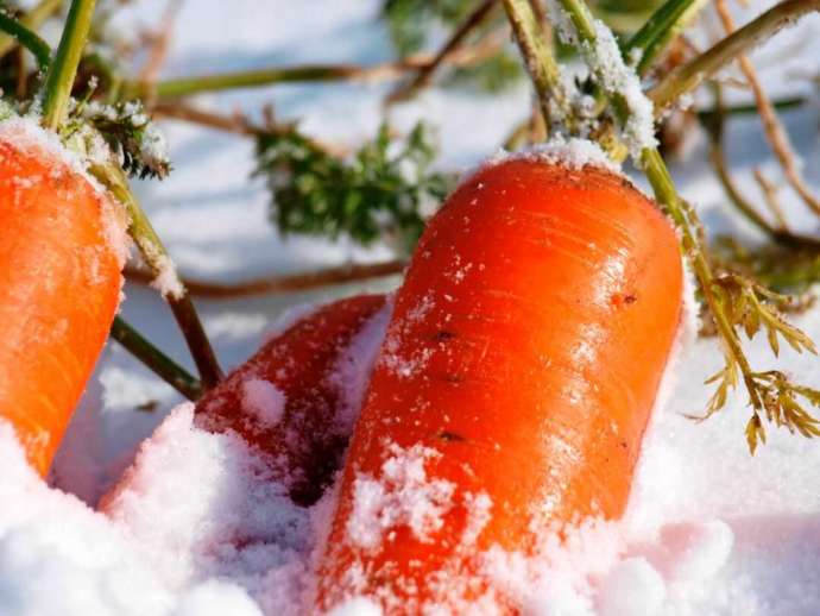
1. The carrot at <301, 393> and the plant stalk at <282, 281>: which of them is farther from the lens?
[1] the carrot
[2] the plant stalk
2
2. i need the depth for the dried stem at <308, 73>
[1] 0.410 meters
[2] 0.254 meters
1
